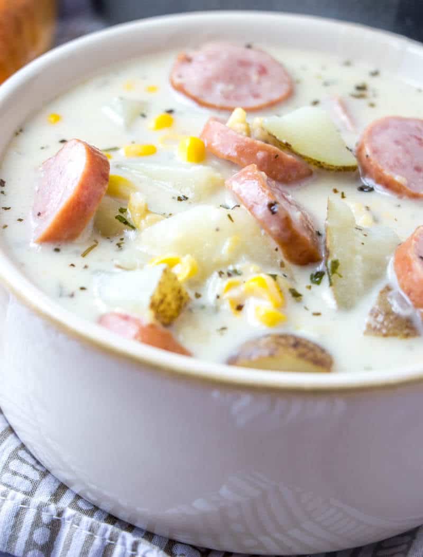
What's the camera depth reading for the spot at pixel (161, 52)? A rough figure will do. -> About 350 millimetres
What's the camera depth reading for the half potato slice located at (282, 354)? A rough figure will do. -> About 236 millimetres
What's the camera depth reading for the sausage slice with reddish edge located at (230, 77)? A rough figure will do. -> About 327 millimetres
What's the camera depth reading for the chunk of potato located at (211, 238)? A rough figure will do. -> About 261 millimetres
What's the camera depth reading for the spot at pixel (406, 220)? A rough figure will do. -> About 284 millimetres
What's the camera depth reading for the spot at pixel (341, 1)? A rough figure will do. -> About 406 millimetres
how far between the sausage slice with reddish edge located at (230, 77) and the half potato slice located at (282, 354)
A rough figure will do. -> About 117 millimetres
